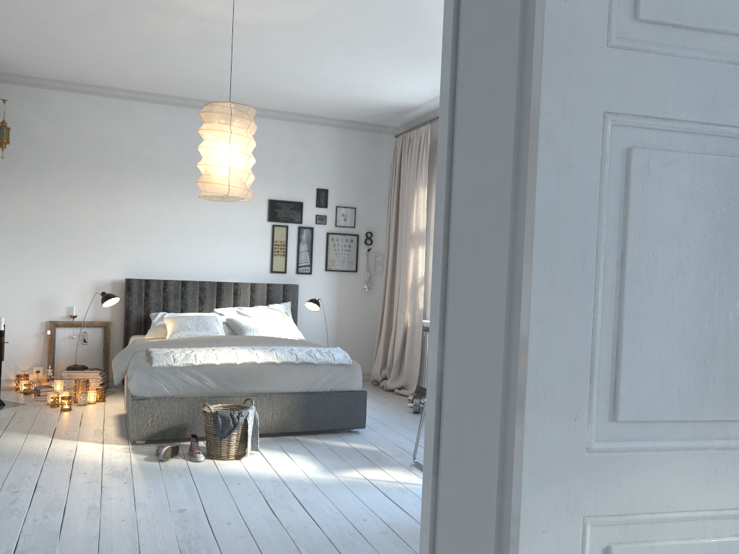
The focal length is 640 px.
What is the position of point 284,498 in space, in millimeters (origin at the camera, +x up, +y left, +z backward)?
(-1093, 441, -3327)

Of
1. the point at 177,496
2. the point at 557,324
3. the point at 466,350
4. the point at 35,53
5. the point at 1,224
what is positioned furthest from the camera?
the point at 1,224

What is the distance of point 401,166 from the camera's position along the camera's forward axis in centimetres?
660

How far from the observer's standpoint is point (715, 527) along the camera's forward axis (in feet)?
3.98

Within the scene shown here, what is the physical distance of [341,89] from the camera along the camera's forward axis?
18.7 ft

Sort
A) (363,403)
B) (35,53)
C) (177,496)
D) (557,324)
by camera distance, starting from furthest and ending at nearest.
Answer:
(35,53) > (363,403) > (177,496) > (557,324)

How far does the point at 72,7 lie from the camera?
4.12 meters

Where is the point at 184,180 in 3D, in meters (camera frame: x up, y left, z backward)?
(1.07, 1.83, -6.32)

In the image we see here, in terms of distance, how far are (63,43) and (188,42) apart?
999 mm

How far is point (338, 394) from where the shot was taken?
184 inches

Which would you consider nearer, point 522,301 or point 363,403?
point 522,301

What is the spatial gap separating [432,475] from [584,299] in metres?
0.55

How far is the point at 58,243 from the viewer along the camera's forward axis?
5.92m

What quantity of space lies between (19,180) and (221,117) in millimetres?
3215

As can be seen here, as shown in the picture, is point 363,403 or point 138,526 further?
point 363,403

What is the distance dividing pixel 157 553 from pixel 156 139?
4.55 m

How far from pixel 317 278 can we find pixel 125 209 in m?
2.03

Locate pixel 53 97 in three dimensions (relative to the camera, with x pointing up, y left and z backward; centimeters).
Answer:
(175, 290, -586)

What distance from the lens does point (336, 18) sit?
411 centimetres

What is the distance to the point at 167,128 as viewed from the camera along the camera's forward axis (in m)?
6.24

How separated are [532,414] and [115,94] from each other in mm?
5942

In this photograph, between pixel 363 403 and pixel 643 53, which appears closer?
pixel 643 53

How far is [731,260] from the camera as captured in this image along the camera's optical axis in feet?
3.91
